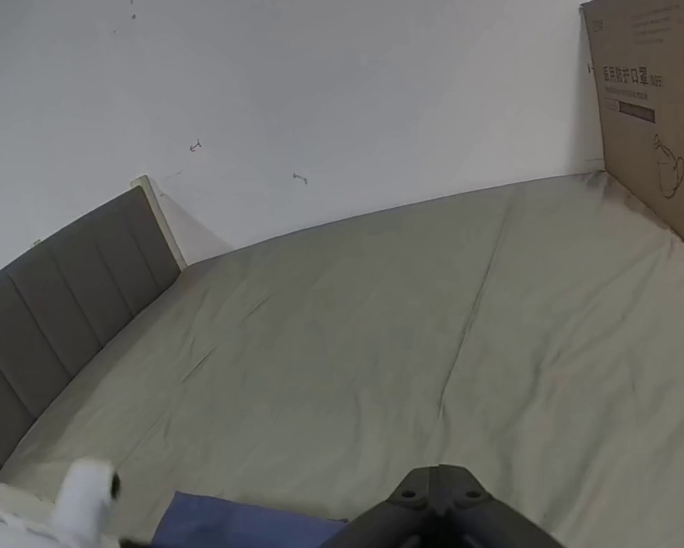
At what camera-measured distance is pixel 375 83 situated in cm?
109.3

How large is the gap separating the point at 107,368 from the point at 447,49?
1219 mm

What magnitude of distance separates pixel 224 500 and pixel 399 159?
1018 millimetres

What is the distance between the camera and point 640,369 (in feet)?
1.161

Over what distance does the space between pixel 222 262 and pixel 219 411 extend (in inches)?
32.78

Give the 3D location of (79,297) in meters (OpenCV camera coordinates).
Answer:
(-0.785, 0.053, 1.060)

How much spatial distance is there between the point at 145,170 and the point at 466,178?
115.2 cm

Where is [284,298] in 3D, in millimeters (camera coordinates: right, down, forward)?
(-124, 51, 869)

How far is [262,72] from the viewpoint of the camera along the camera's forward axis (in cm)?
116.0

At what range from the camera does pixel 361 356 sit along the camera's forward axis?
0.581 meters

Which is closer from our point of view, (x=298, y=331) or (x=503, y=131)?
(x=298, y=331)

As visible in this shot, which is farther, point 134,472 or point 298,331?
point 298,331

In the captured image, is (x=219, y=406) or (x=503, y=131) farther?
(x=503, y=131)

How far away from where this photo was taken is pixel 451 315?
1.937 feet

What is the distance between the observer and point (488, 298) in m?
0.594

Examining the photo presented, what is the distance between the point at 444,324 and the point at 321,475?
0.932 feet

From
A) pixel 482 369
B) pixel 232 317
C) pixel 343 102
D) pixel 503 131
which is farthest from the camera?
pixel 343 102

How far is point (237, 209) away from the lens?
1391 millimetres

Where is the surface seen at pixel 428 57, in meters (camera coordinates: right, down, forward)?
(0.214, -0.613, 1.020)

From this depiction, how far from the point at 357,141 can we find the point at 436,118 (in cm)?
24.4

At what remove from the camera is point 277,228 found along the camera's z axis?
138.2cm

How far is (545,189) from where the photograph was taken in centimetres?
96.0

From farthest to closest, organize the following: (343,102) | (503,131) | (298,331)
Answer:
(343,102)
(503,131)
(298,331)
